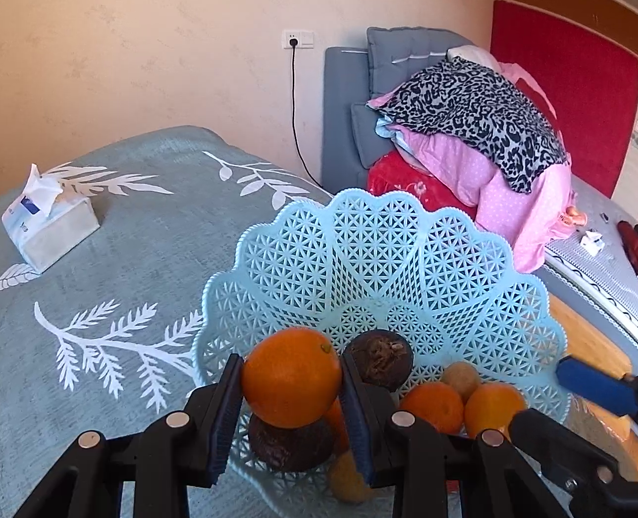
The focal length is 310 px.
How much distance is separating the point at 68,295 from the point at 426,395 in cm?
28.3

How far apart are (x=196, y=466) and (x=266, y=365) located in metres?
0.044

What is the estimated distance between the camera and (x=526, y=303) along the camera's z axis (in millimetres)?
172

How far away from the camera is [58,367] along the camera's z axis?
0.150m

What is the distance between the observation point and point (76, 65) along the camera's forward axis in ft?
1.921

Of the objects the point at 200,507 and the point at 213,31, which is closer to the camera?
the point at 200,507

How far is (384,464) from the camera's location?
6.1cm

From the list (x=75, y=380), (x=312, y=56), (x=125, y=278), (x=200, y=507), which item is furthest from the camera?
(x=312, y=56)

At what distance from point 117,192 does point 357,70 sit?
1.364 m

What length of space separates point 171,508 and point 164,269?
0.734 feet

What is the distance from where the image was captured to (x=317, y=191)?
328 mm

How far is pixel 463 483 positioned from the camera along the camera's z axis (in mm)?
60

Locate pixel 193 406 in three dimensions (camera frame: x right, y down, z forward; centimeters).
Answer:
(-3.7, 4.4, 7.9)

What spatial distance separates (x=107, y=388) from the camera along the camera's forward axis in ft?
0.491

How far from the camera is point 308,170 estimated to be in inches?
62.39

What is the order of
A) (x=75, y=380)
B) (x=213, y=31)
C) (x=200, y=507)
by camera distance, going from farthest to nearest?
(x=213, y=31) > (x=75, y=380) > (x=200, y=507)

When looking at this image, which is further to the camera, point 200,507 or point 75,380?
point 75,380

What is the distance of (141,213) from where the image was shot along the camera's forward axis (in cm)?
29.0

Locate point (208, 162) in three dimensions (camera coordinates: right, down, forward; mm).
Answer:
(-148, -135, 384)

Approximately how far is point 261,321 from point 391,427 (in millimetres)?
121

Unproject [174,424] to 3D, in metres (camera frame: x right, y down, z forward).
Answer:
(-0.038, 0.044, 0.066)

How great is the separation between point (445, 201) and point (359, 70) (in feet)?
2.510

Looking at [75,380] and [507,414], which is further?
[75,380]
